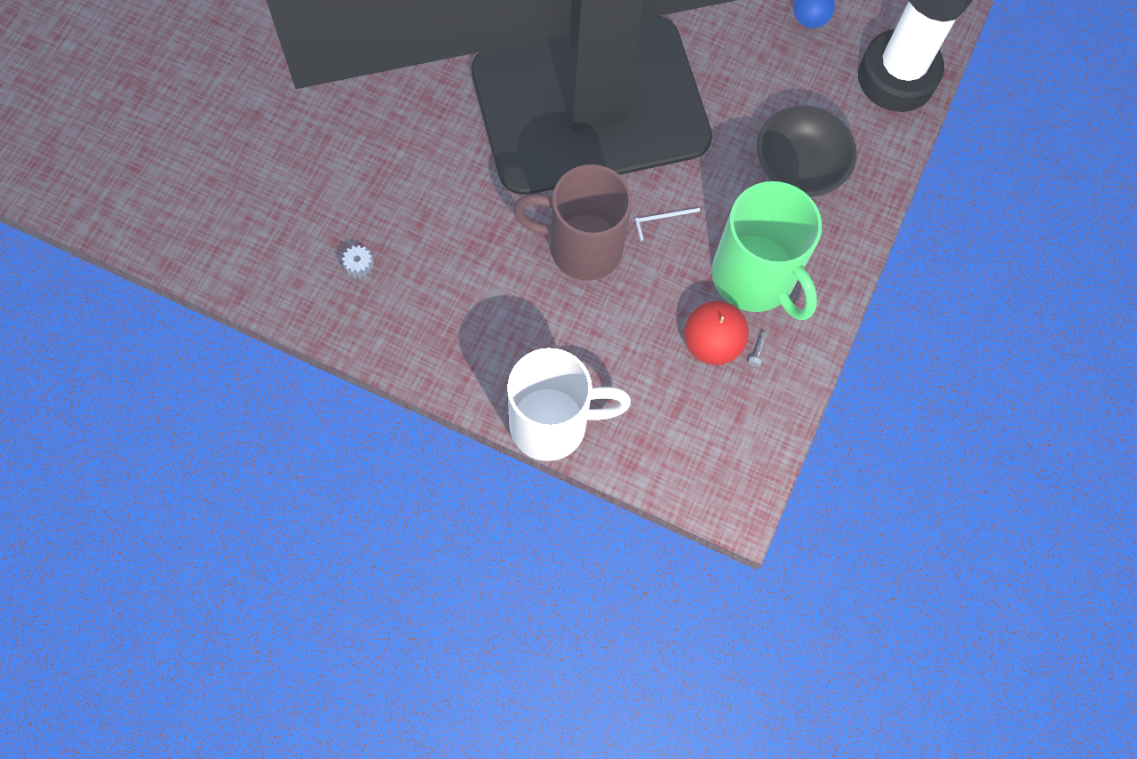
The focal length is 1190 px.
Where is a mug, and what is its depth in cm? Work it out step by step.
Position in the image: (552, 401)
Edge pixels: (523, 356), (583, 434)
Size in the image = √((583 - 523)² + (434 - 356)²) = 98 px
Physical size ≈ 8.6 cm
Distance from the camera = focal length × physical size / size in the image = 1190 × 8.6 / 98 = 104.4 cm
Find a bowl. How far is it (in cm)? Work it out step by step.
Position in the image: (807, 149)
Edge pixels: (761, 130), (853, 168)
Size in the image = √((853 - 761)² + (168 - 130)²) = 100 px
Physical size ≈ 9.8 cm
Distance from the camera = focal length × physical size / size in the image = 1190 × 9.8 / 100 = 116.6 cm
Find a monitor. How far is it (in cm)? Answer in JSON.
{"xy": [526, 75], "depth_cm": 121.4}
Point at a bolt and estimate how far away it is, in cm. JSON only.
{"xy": [755, 358], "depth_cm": 112.1}
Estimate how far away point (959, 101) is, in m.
2.116
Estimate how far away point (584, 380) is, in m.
1.029
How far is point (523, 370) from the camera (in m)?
1.035
